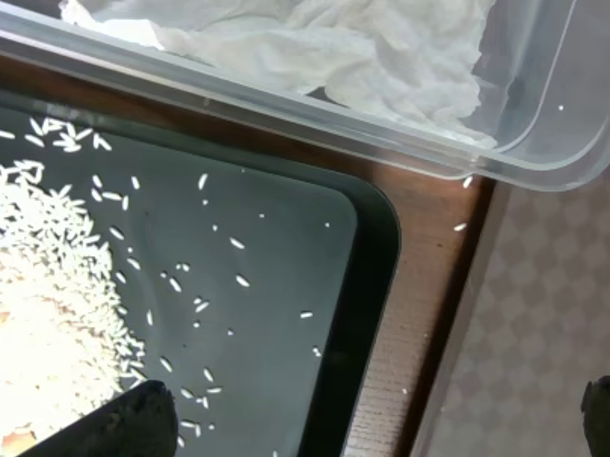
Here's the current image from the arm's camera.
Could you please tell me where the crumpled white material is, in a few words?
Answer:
In the clear plastic container
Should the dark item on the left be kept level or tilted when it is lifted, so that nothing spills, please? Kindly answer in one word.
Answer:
Level
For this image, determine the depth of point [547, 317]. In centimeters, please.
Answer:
around 23 centimeters
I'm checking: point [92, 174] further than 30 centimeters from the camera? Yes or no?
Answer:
no
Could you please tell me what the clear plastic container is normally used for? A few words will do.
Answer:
Storing things
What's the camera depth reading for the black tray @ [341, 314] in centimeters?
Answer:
around 23 centimeters
